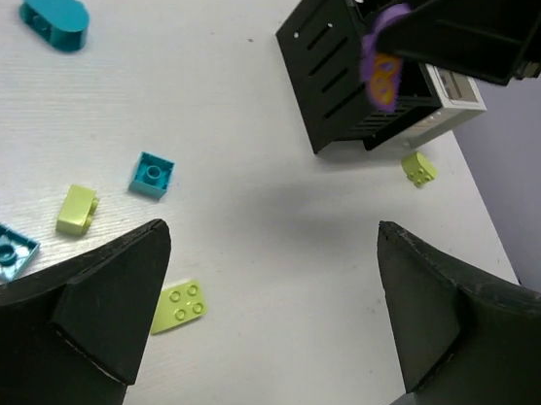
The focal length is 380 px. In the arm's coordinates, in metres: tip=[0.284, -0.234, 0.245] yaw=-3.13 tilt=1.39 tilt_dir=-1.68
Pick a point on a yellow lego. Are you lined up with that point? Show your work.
Yellow lego: at (75, 216)
Going straight down, the gripper lands at: (130, 309)
Gap right in the picture ≈ -0.061 m
Gap up in the picture ≈ 0.061 m
Picture right, in the arm's axes = (cos(yaw), sin(yaw)) = (cos(-3.13), sin(-3.13)) = (-1.000, -0.012)
Picture up, in the arm's axes = (-sin(yaw), cos(yaw)) = (0.012, -1.000)
Move = gap right * picture right + gap up * picture up = -0.061 * (-1.000, -0.012) + 0.061 * (0.012, -1.000) = (0.062, -0.060) m
New position = tip + move = (0.284, -0.234) + (0.062, -0.060) = (0.346, -0.294) m
Length of the move = sqrt(0.062^2 + (-0.060)^2) = 0.086 m
Lined up (within 0.02 m)? 0.086 >= 0.02, so no
